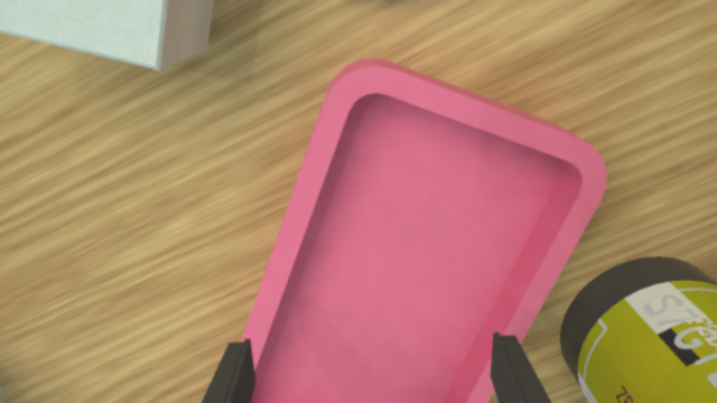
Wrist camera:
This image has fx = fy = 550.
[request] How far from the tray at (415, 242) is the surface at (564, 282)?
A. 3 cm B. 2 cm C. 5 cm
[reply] C.
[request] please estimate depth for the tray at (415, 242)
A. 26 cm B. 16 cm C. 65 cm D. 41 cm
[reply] B.
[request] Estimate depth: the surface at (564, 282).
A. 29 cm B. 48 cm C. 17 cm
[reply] C.
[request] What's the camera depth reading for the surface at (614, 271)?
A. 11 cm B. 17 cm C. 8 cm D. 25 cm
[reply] B.
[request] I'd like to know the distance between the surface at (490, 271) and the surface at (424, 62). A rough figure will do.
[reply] 7 cm
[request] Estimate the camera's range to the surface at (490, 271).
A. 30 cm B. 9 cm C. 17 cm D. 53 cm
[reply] C.
